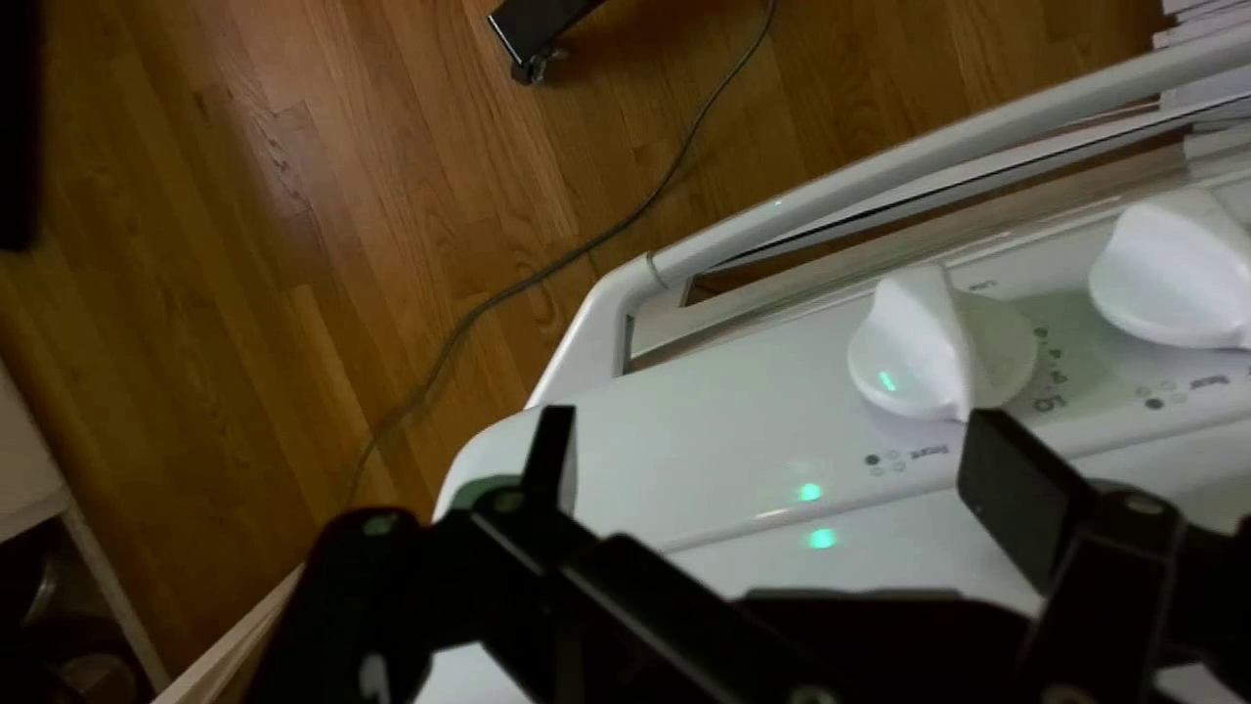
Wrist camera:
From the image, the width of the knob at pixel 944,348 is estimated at 5cm.
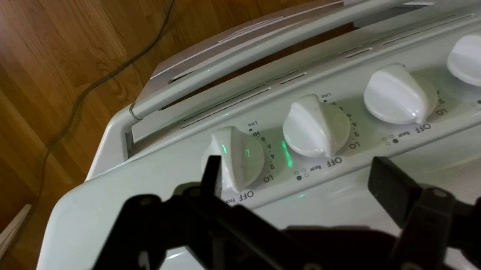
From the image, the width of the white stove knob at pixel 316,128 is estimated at 5cm.
